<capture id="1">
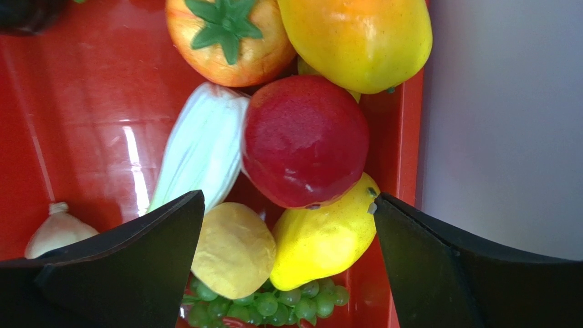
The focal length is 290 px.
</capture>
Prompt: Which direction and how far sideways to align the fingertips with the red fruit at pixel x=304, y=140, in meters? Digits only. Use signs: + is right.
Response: +0.009

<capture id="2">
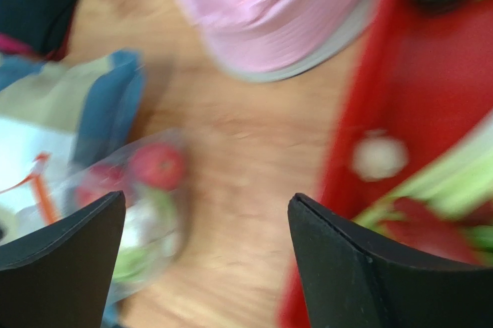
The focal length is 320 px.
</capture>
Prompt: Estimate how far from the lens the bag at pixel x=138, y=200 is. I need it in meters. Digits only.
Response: 0.430

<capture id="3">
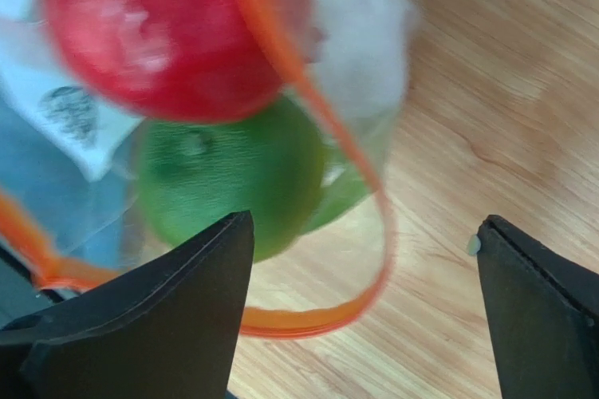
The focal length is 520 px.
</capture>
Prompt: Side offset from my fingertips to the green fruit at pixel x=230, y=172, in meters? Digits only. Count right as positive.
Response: -0.049

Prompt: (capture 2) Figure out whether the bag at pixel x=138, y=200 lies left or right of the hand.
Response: left

